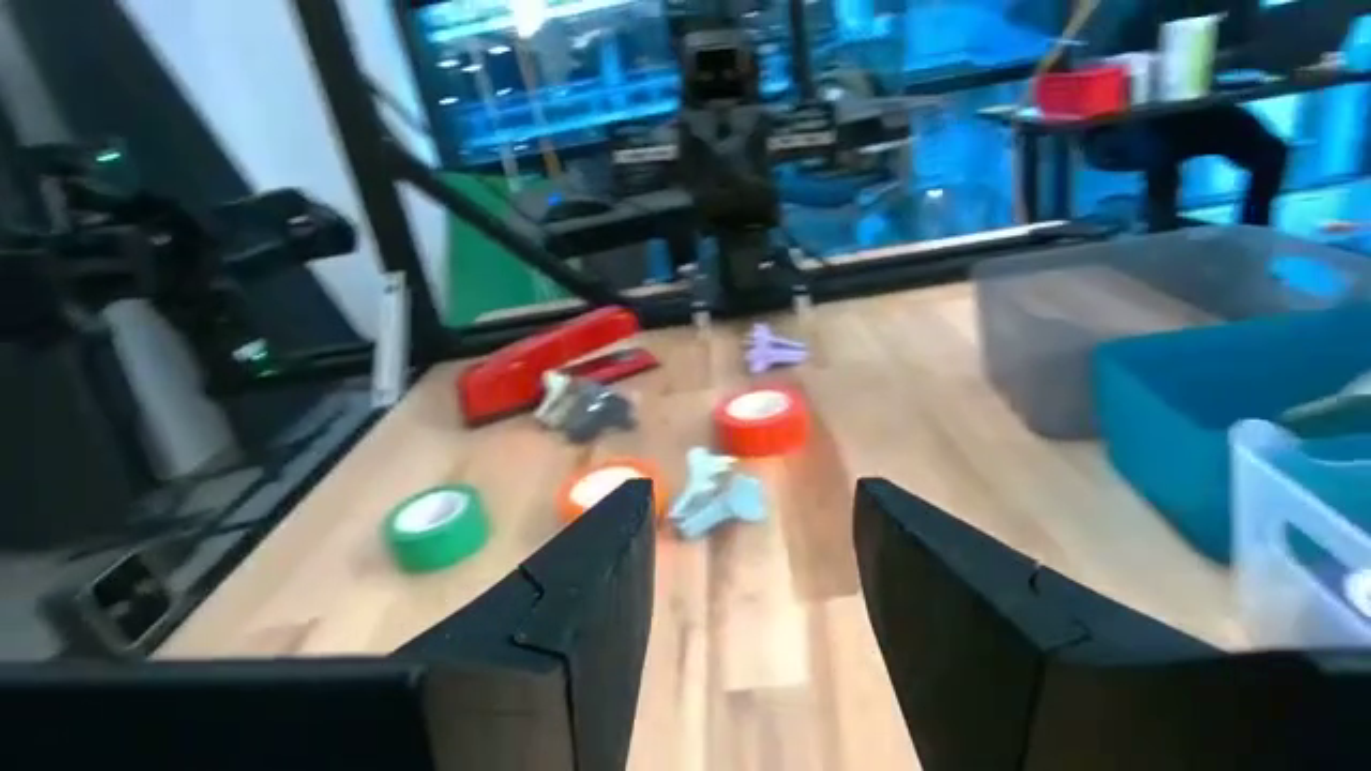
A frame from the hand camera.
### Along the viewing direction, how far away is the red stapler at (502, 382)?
approx. 60.7 cm

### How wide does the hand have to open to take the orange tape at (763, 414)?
approx. 6.6 cm

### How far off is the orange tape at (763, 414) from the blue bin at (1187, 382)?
approx. 25.2 cm

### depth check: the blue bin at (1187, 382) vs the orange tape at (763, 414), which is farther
the orange tape

